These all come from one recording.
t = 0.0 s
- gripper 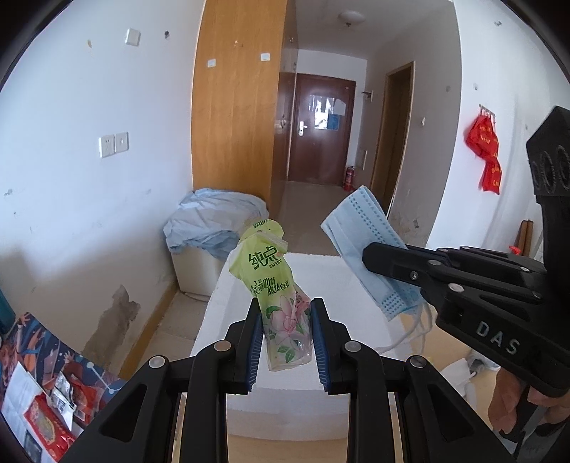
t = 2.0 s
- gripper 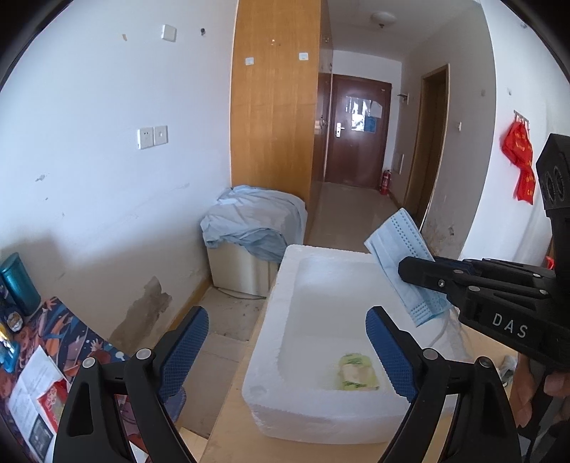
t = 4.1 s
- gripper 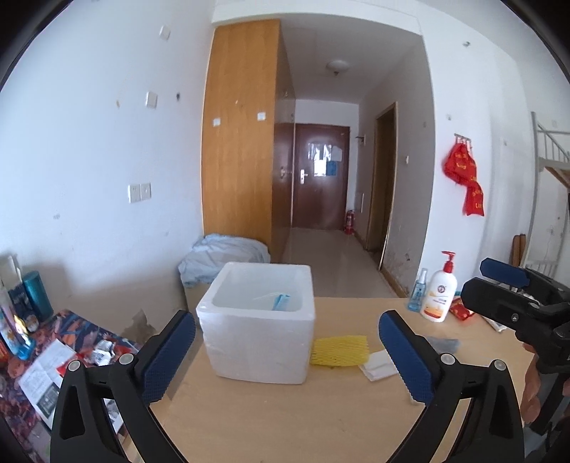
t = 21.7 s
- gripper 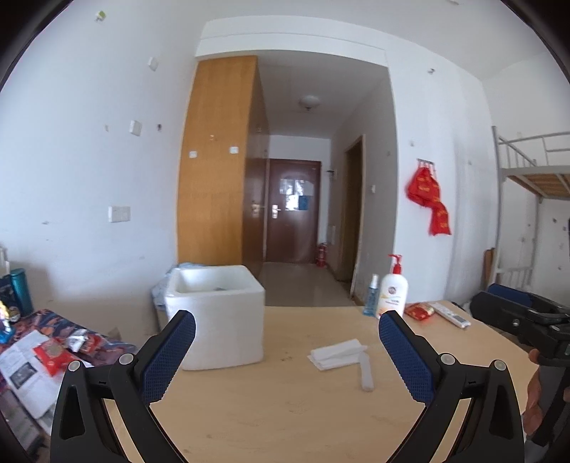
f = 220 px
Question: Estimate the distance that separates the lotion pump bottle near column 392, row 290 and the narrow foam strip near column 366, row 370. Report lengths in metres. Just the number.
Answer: 0.260

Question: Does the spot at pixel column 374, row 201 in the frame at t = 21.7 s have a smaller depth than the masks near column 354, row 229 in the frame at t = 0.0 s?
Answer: no

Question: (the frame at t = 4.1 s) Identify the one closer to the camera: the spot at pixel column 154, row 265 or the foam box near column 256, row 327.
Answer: foam box near column 256, row 327

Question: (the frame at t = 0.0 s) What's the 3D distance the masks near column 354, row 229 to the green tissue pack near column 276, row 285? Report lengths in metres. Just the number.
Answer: 0.061

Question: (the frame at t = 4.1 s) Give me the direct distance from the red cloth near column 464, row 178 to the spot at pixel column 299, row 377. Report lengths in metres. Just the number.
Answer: 1.813

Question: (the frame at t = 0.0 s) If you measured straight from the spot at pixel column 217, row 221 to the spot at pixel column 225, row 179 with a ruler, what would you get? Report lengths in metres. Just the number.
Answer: 0.431

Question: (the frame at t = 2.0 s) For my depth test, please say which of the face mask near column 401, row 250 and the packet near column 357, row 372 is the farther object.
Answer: packet

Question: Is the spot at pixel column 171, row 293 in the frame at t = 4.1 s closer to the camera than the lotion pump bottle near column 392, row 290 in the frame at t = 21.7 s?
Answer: no

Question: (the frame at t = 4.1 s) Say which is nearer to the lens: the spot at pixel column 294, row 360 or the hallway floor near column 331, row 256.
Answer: spot at pixel column 294, row 360

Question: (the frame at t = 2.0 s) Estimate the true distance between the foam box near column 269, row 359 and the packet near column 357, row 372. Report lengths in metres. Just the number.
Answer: 0.148

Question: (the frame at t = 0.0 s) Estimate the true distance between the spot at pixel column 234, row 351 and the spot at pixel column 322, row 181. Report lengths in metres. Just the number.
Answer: 4.021

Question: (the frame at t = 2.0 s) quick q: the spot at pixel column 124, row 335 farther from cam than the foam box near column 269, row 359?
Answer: yes

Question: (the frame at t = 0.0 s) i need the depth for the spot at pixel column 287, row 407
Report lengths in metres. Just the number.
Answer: 0.110

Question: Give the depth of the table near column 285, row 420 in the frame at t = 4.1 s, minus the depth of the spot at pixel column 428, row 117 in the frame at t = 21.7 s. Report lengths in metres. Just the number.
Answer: -1.210

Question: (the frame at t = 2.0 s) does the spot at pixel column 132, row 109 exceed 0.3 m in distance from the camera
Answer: yes

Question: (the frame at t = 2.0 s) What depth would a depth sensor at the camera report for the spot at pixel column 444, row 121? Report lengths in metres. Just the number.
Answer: 1.484

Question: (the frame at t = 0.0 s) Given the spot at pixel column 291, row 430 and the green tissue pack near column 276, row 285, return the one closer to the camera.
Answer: green tissue pack near column 276, row 285

